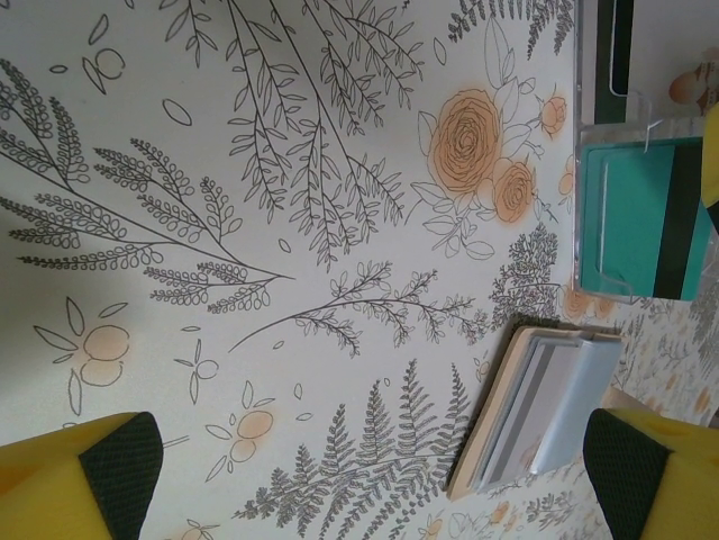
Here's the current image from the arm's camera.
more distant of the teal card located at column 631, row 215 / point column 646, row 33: the teal card located at column 631, row 215
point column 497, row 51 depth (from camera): 0.164 m
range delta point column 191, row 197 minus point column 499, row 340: -0.112 m
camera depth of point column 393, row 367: 0.183 m
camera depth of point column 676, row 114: 0.187 m
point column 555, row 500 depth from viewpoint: 0.354 m
